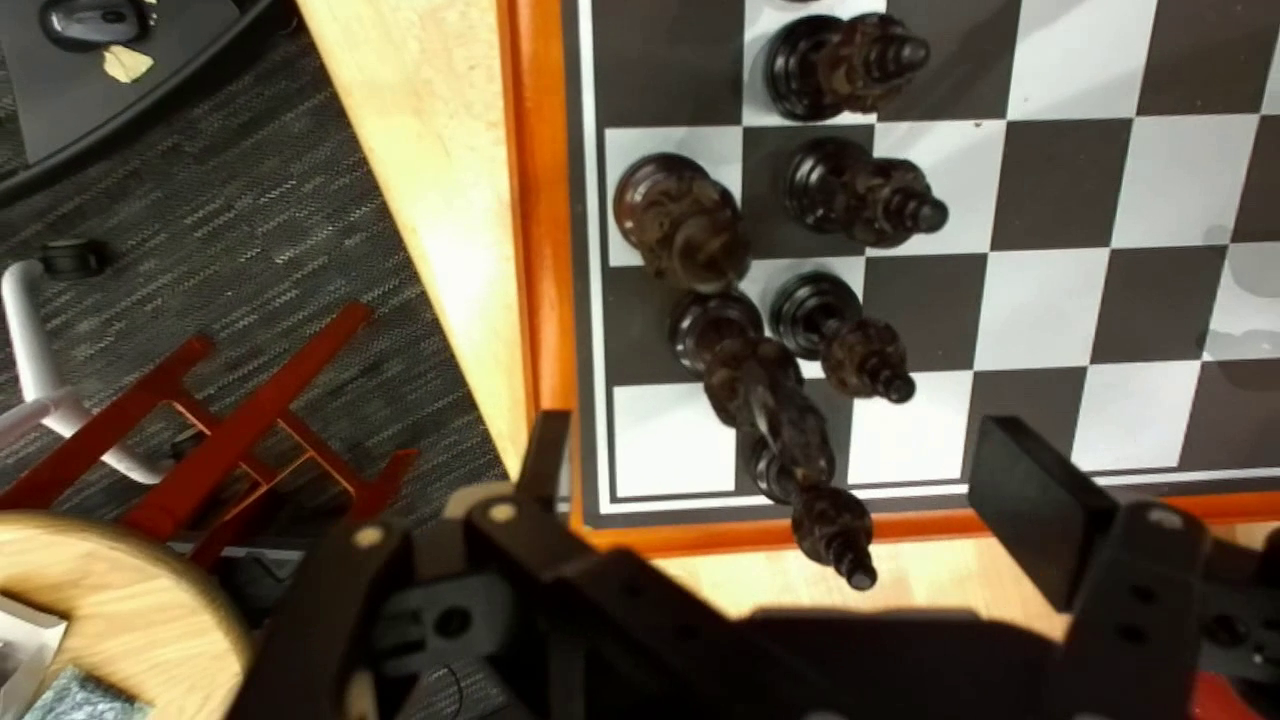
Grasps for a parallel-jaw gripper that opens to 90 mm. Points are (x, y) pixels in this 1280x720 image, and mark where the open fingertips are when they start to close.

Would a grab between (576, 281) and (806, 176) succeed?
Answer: Yes

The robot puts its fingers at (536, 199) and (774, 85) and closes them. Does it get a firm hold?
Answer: No

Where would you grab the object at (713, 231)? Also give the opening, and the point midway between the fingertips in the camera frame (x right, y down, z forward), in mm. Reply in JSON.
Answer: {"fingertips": [[610, 294], [759, 157]], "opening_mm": 45, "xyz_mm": [10, -30, 166]}

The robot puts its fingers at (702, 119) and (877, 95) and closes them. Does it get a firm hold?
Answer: No

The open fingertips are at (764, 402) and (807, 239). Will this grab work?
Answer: No

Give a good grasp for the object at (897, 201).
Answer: [[841, 285], [908, 109]]

